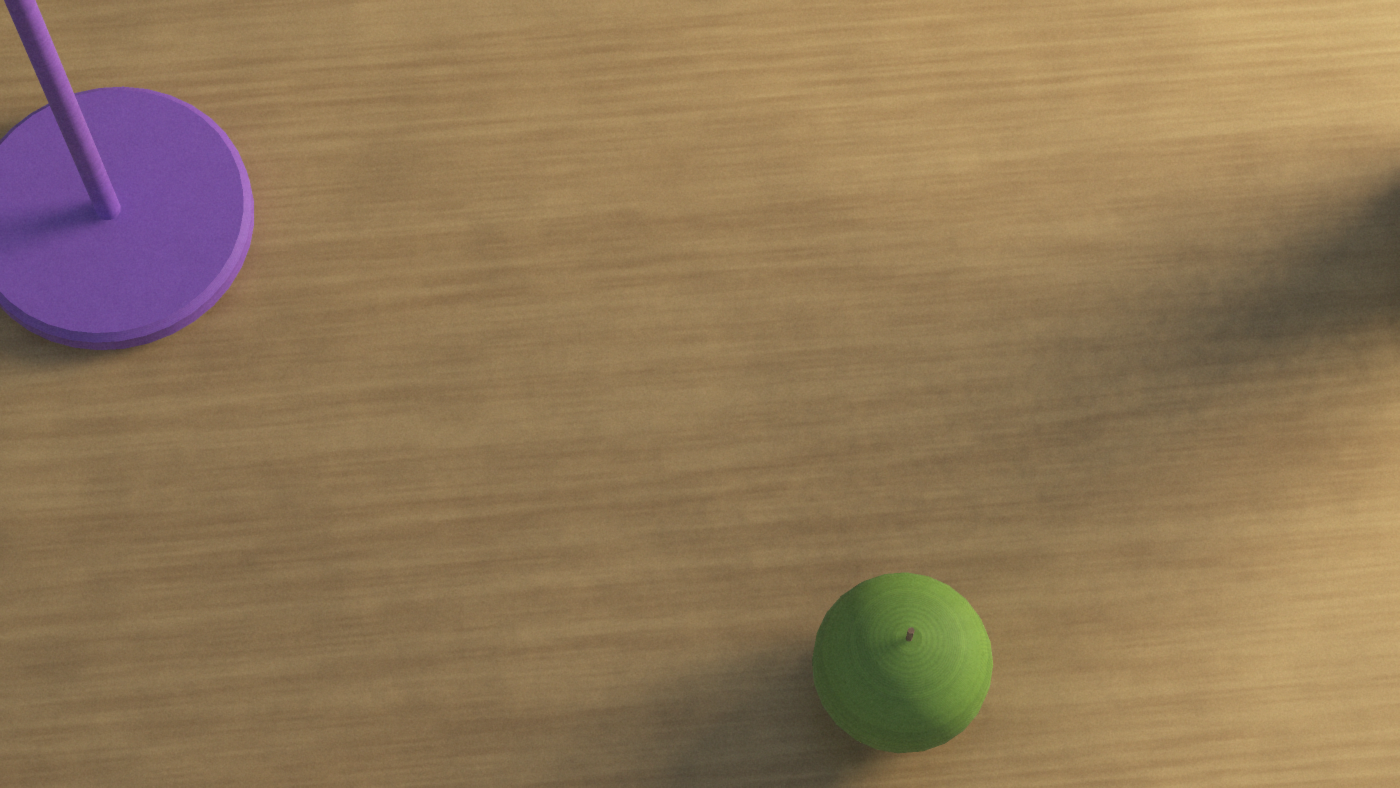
From the lens, the spot at column 228, row 252 is about one hundred sixteen centimetres away.
The spot at column 539, row 458 is at a depth of one hundred fourteen centimetres.
Relative to the camera, the spot at column 1195, row 746 sits at a depth of one hundred ten centimetres.
The range from the camera to the spot at column 881, row 307 is one hundred seventeen centimetres.
